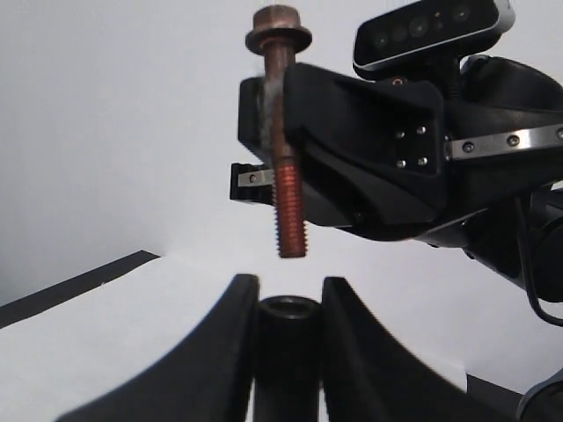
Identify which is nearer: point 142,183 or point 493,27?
point 493,27

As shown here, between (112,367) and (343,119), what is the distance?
1.774 ft

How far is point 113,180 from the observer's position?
0.895 metres

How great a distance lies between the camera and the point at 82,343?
59.0 centimetres

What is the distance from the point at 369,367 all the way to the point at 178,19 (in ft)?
2.527

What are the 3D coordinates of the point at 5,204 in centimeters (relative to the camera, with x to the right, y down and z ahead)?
(-65.3, 2.9, 103.7)

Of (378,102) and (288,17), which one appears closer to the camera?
(288,17)

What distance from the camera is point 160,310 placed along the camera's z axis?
0.697 m

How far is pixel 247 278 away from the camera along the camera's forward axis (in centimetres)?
11.3

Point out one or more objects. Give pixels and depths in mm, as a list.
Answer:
- black sleeve (286, 351): 102 mm
- copper-coloured bolt (281, 133): 120 mm

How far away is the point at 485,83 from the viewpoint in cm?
23.7

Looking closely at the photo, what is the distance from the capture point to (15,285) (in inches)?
42.44

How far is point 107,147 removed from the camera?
0.883m

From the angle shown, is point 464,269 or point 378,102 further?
point 464,269

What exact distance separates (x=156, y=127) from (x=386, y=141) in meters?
0.733

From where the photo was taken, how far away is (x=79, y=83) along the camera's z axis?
0.875 meters

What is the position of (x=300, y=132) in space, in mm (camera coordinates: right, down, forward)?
(5, -16, 119)
